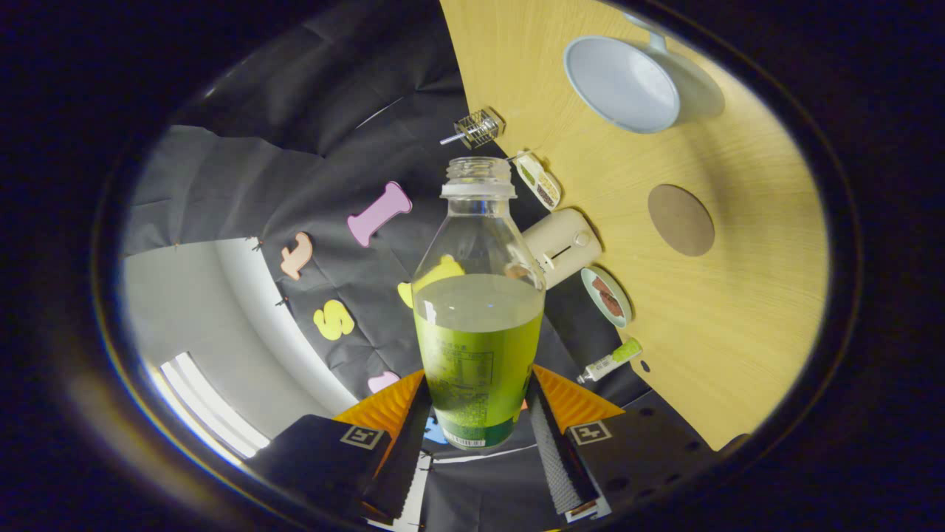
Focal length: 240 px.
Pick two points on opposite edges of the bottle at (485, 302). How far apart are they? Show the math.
Physical size ≈ 5.6 cm
Edges: (413, 302), (543, 302)
Apparent size = 543 − 413 = 130 px
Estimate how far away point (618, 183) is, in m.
0.311
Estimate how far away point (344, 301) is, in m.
0.909
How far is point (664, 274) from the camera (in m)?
0.326
